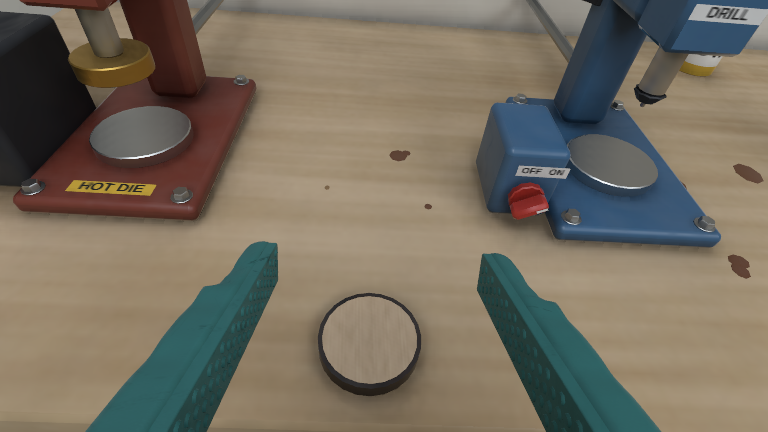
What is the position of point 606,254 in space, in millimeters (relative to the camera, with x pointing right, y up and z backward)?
(195, -34, -362)

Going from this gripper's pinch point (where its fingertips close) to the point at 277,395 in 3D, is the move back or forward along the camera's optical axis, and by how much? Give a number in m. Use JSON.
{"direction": "forward", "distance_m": 0.092}

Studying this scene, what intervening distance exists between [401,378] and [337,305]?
2.67 inches

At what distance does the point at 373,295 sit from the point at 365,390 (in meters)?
0.068

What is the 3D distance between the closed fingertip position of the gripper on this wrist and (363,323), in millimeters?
130

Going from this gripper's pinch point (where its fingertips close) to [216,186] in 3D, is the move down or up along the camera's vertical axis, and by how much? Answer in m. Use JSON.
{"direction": "up", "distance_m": 0.048}

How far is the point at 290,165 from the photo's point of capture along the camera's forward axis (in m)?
0.418

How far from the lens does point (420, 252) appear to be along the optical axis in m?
0.349

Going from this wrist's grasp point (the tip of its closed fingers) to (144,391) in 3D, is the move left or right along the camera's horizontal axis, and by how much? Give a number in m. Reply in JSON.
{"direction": "left", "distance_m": 0.046}

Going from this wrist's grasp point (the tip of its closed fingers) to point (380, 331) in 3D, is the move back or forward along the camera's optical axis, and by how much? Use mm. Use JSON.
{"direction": "forward", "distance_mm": 115}

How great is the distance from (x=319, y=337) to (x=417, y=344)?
0.066 metres

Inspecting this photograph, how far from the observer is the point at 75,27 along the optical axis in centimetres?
60.7

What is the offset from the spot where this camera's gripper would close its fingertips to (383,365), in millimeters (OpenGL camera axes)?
(1, -76, -98)

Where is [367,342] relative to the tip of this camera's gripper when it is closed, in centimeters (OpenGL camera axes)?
(-0.9, -6.4, -10.9)

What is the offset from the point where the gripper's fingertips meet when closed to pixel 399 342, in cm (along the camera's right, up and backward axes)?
(1.2, -6.4, -11.0)

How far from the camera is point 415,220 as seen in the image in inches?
14.79

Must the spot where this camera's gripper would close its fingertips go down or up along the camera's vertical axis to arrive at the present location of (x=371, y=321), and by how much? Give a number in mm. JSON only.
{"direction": "down", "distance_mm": 53}

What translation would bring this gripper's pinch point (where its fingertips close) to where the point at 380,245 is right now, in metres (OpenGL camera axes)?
(-0.001, -0.005, -0.185)

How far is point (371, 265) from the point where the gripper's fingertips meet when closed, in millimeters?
170

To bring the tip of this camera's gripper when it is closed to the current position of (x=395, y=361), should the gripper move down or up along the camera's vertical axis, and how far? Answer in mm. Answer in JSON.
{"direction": "down", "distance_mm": 74}
